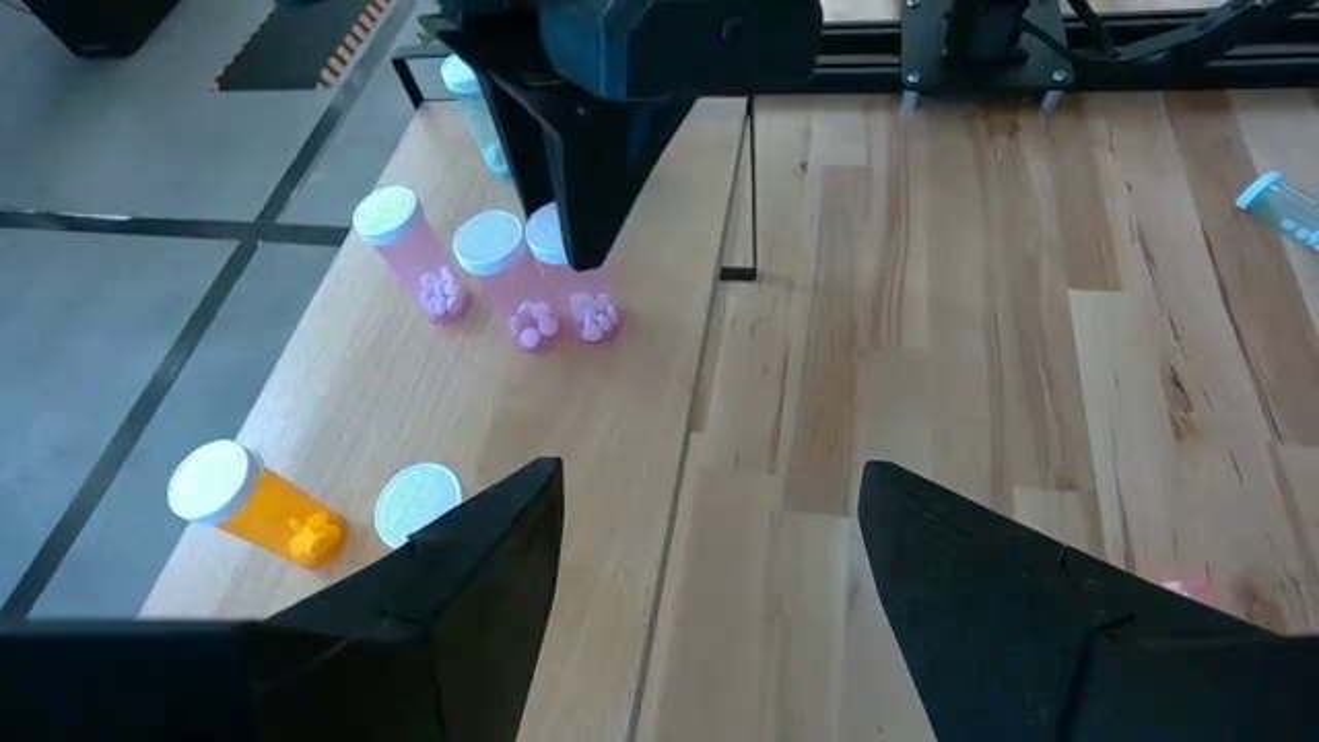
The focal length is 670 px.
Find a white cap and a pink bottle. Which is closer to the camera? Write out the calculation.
White cap: at (213, 483), depth ≈ 20.8 cm
Pink bottle: at (392, 225), depth ≈ 26.1 cm
Compare the depths: 20.8 < 26.1
Closer: white cap
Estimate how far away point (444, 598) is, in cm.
6.2
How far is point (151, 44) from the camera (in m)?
2.648
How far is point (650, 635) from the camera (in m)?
0.224
